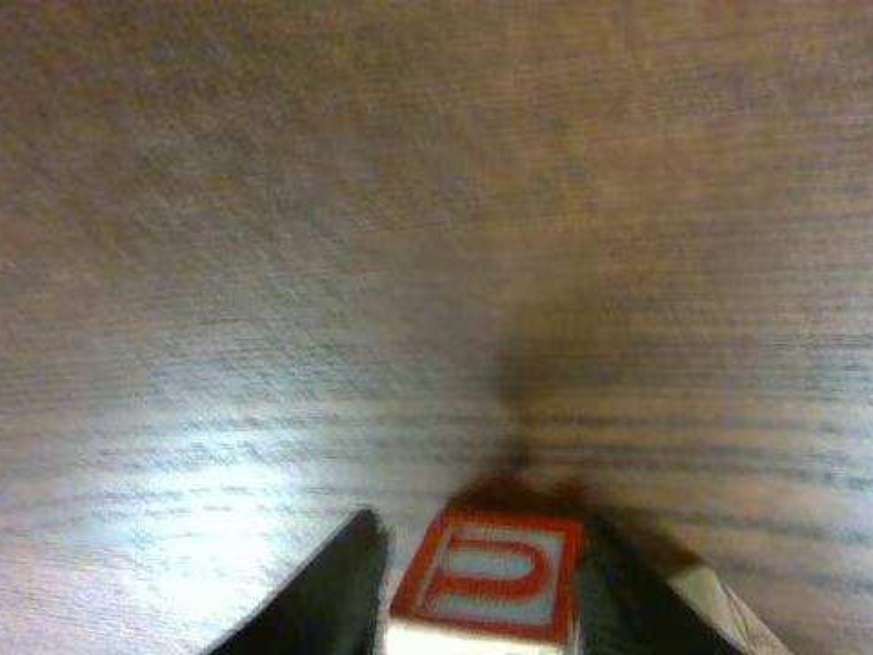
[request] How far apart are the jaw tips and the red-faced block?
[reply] 9 mm
